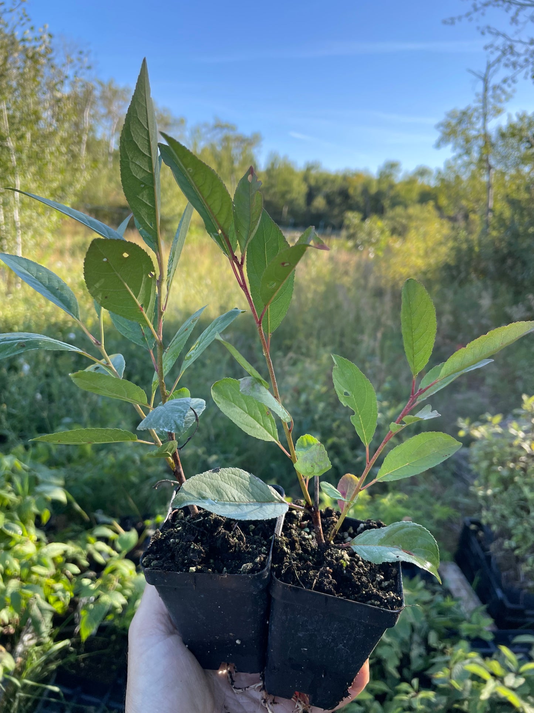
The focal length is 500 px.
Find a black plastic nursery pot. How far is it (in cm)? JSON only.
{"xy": [320, 642], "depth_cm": 23.8}
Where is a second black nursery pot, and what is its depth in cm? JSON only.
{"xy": [218, 614], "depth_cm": 23.7}
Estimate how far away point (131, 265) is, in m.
0.172
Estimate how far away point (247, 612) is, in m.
0.235
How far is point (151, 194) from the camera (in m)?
0.171
